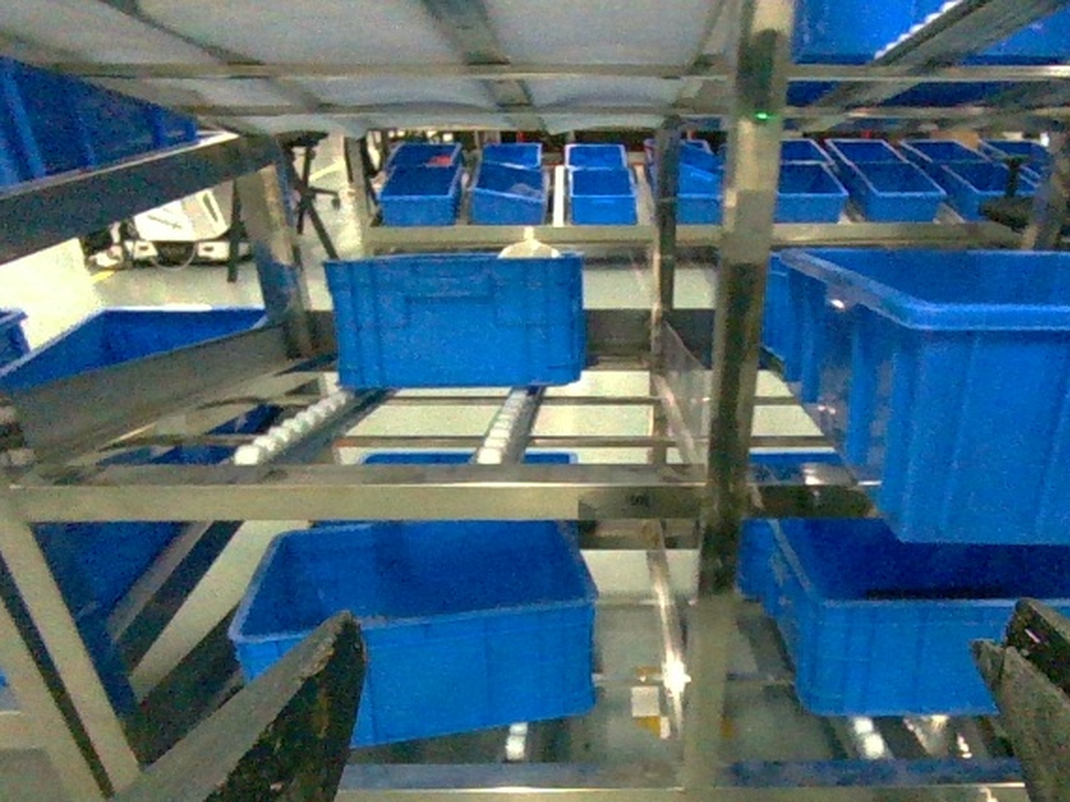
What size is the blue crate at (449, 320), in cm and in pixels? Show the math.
Physical size ≈ 31.1 cm
Opposite edges: (337, 322), (583, 318)
Apparent size = √((583 - 337)² + (322 - 318)²) = 246 px
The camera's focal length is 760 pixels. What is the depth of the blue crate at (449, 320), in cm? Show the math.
Distance from the camera = focal length · physical size / apparent size = 760 · 31.1 / 246 = 96.1 cm
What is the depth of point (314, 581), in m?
1.147
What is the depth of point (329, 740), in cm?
8.8
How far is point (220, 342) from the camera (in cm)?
109.7
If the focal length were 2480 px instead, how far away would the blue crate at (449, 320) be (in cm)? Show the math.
Distance from the camera = focal length · physical size / apparent size = 2480 · 31.1 / 246 = 313.5 cm
